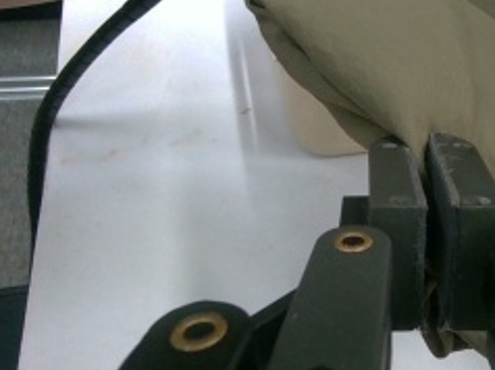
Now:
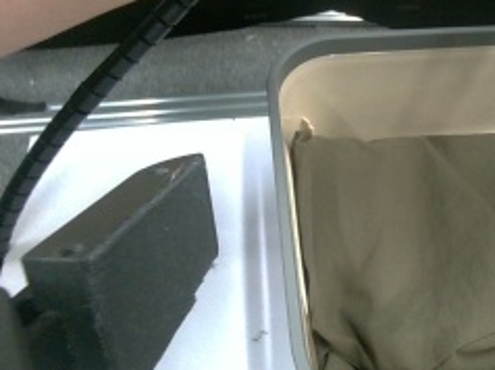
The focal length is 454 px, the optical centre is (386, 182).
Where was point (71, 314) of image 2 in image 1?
on the gripper
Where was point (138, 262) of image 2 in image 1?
on the gripper
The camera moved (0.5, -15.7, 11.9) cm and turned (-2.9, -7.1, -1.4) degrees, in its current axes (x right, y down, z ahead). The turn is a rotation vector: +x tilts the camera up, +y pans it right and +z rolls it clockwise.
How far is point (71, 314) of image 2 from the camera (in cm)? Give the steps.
In image 1: it moves with the camera, so can't triangulate
Estimated depth: about 6.1 cm
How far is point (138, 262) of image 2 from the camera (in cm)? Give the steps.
In image 1: it moves with the camera, so can't triangulate
Estimated depth: about 7.0 cm
